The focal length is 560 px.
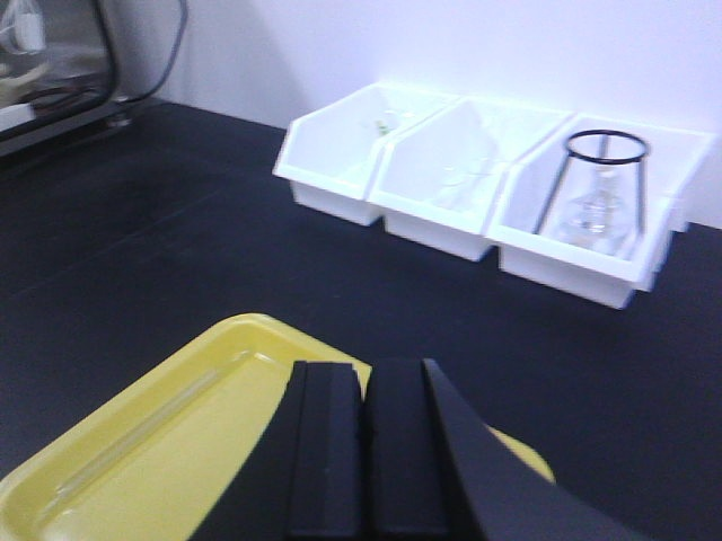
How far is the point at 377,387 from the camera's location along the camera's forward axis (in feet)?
0.362

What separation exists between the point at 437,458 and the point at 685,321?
53.8 cm

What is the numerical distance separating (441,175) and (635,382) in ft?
1.254

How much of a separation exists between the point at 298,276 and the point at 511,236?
0.245 metres

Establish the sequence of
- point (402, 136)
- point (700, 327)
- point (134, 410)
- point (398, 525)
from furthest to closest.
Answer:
1. point (402, 136)
2. point (700, 327)
3. point (134, 410)
4. point (398, 525)

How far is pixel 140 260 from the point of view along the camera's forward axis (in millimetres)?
709

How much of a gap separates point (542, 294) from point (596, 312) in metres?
0.055

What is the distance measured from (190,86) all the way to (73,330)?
72.6 centimetres

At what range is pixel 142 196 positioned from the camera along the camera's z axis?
86.3 cm

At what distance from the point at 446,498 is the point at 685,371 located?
0.493 metres

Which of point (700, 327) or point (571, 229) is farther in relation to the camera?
point (571, 229)

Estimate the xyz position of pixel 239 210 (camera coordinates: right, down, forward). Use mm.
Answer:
(-172, -62, 799)

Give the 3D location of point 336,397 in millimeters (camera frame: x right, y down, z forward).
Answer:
(-4, 27, 103)

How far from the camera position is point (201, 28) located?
1.070m

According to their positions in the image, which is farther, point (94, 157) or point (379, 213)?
point (94, 157)

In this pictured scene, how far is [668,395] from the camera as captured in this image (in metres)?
0.466

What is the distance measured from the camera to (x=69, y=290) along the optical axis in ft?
2.186

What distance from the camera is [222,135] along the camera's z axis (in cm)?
106.0

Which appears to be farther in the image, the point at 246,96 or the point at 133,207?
the point at 246,96

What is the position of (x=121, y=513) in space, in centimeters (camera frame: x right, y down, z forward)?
(-17.5, 19.2, 41.4)

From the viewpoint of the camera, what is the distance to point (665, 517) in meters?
0.381

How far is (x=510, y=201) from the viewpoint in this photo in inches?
23.11

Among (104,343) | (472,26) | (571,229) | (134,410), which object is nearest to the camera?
(134,410)
